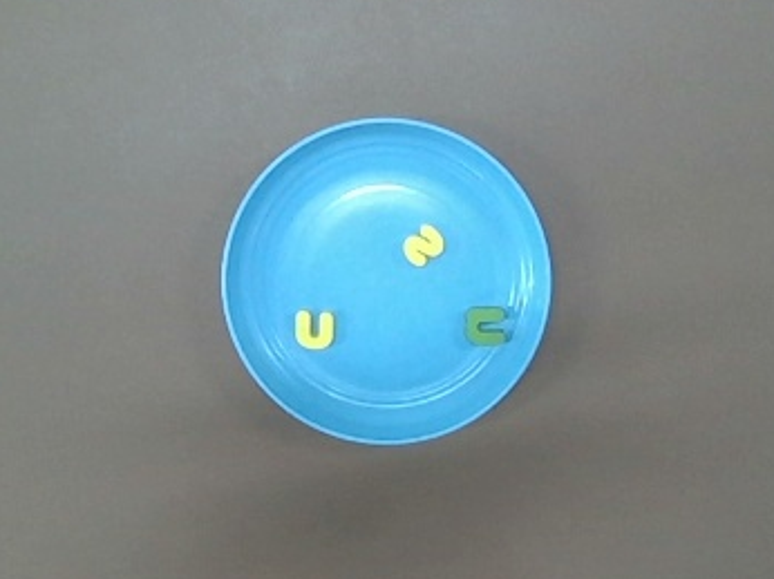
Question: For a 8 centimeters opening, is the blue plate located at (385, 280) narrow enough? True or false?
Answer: False.

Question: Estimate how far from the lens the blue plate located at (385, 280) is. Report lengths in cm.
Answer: 53.9 centimeters.

